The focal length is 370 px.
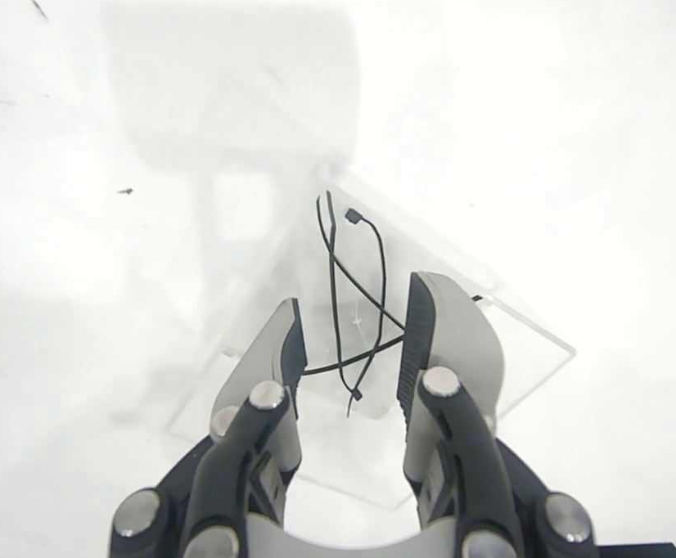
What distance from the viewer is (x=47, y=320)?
146 millimetres

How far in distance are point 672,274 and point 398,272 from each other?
11.7 cm

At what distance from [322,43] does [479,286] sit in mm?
102

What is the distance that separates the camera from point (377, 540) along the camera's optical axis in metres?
0.228

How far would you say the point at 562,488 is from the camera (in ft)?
0.693

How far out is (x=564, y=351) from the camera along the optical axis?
163 mm

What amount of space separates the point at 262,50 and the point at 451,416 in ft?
0.363

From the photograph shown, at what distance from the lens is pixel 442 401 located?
8.0 centimetres

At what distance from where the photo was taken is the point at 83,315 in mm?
146

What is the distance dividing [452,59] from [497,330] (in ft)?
0.348

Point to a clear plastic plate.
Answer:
[519,356]

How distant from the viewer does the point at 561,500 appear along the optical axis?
66 millimetres

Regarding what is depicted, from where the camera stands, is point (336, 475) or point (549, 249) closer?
point (549, 249)

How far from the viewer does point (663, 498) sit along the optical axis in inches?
8.65

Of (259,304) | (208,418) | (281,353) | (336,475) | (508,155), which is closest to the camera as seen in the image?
(281,353)

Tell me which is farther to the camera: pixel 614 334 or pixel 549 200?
pixel 614 334

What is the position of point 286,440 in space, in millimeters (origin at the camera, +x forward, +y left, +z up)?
(84, 12, -39)

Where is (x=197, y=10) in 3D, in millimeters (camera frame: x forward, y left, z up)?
(105, 37, 72)
